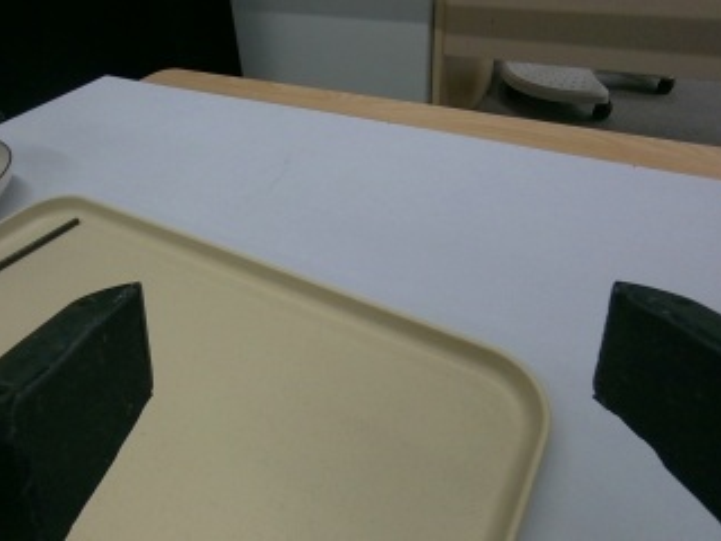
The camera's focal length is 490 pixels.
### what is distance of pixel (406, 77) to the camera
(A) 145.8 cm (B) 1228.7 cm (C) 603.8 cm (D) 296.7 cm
A

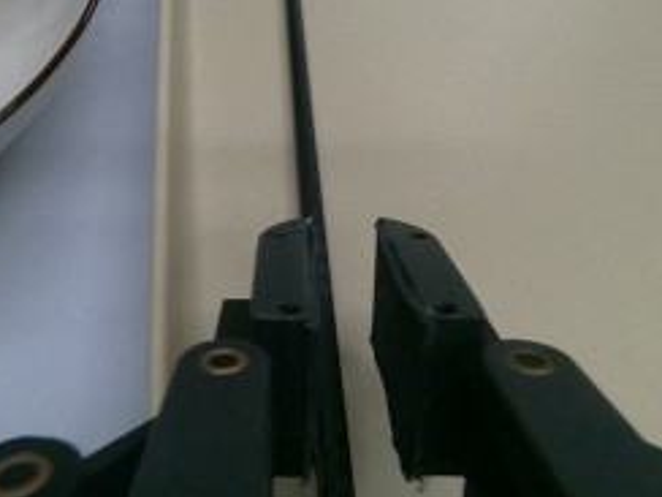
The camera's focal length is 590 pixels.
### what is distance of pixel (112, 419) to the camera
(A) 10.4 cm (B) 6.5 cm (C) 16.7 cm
A

